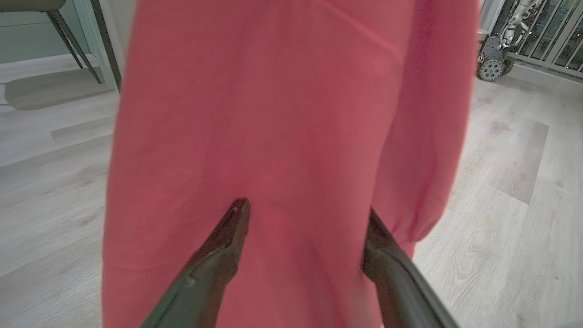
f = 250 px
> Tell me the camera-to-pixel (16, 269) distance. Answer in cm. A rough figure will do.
Pixel (16, 269) sits about 64cm away.
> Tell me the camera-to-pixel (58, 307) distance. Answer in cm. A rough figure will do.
Pixel (58, 307) sits about 58cm away.
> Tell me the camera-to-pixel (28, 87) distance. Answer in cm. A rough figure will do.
Pixel (28, 87) sits about 151cm away.
